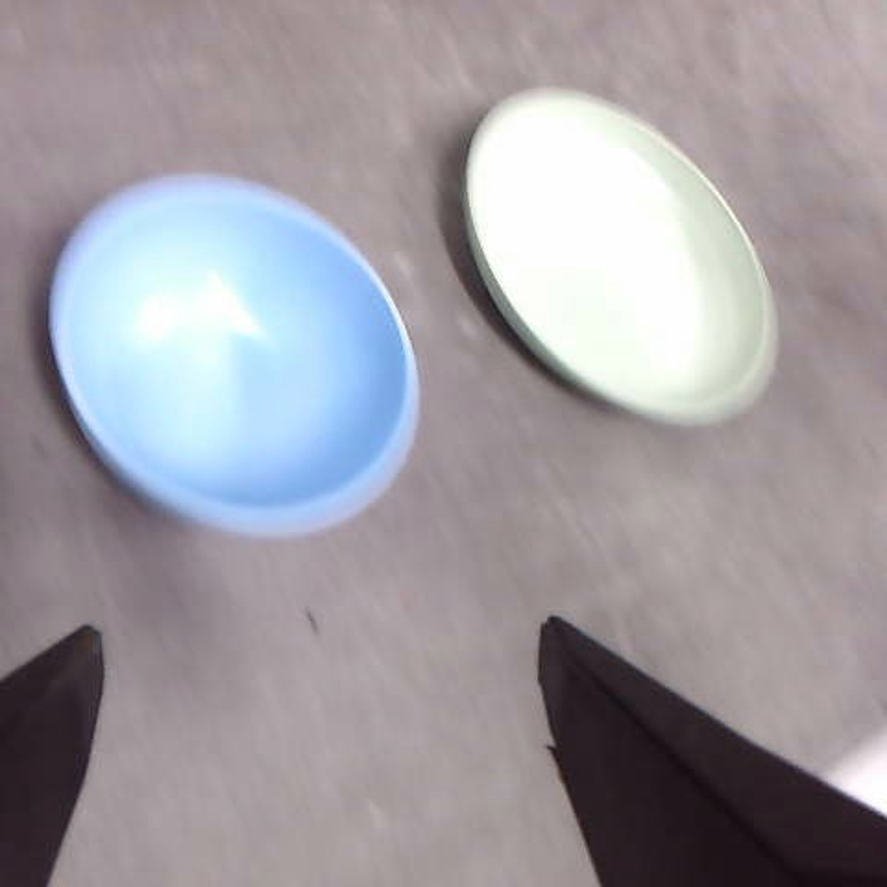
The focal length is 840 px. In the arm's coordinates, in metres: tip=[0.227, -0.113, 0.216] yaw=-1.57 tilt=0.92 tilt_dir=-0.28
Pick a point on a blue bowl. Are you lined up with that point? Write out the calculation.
Blue bowl: pixel (233, 353)
Spot straight below the gripper: (129, 800)
Gap right in the image ~ 0.023 m
Gap up in the image ~ 0.178 m
Image right, in the arm's axes = (cos(yaw), sin(yaw)) = (cos(-1.57), sin(-1.57)) = (0.001, -1.000)
Image up, in the arm's axes = (-sin(yaw), cos(yaw)) = (1.000, 0.001)
Move = gap right * image right + gap up * image up = 0.023 * (0.001, -1.000) + 0.178 * (1.000, 0.001) = (0.178, -0.023) m
Target = tip + move = (0.227, -0.113) + (0.178, -0.023) = (0.405, -0.136) m
Length of the move = sqrt(0.178**2 + (-0.023)**2) = 0.179 m
Lined up (within 0.02 m)? 0.179 >= 0.02, so no
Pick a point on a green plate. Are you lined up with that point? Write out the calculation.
Green plate: pixel (619, 252)
Spot straight below the gripper: (129, 800)
Gap right in the image ~ 0.252 m
Gap up in the image ~ 0.309 m
Image right, in the arm's axes = (cos(yaw), sin(yaw)) = (cos(-1.57), sin(-1.57)) = (0.001, -1.000)
Image up, in the arm's axes = (-sin(yaw), cos(yaw)) = (1.000, 0.001)
Move = gap right * image right + gap up * image up = 0.252 * (0.001, -1.000) + 0.309 * (1.000, 0.001) = (0.309, -0.252) m
Target = tip + move = (0.227, -0.113) + (0.309, -0.252) = (0.536, -0.365) m
Length of the move = sqrt(0.309**2 + (-0.252)**2) = 0.399 m
Lined up (within 0.02 m)? 0.399 >= 0.02, so no
